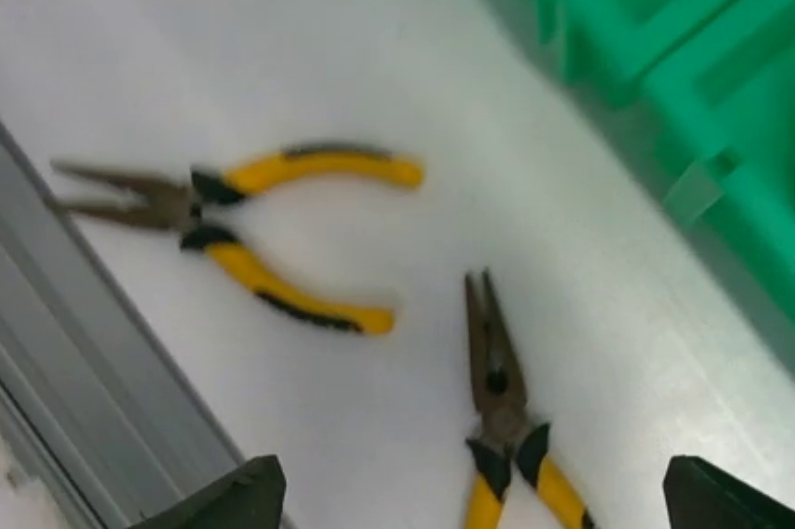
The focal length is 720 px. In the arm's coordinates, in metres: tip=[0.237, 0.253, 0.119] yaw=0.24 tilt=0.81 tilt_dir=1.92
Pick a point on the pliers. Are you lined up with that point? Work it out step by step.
Pliers: pixel (511, 438)
Spot straight below the gripper: (514, 406)
Error right in the picture ≈ -0.001 m
Error up in the picture ≈ -0.013 m
Picture right, in the arm's axes = (cos(yaw), sin(yaw)) = (cos(0.24), sin(0.24)) = (0.971, 0.238)
Picture up, in the arm's axes = (-sin(yaw), cos(yaw)) = (-0.238, 0.971)
Move = error right × picture right + error up × picture up = -0.001 × (0.971, 0.238) + (-0.013) × (-0.238, 0.971) = (0.002, -0.013) m
Target = tip + move = (0.237, 0.253) + (0.002, -0.013) = (0.239, 0.240) m
Length of the move = √(0.002² + (-0.013)²) = 0.013 m
Lined up (within 0.02 m)? 0.013 < 0.02, so yes
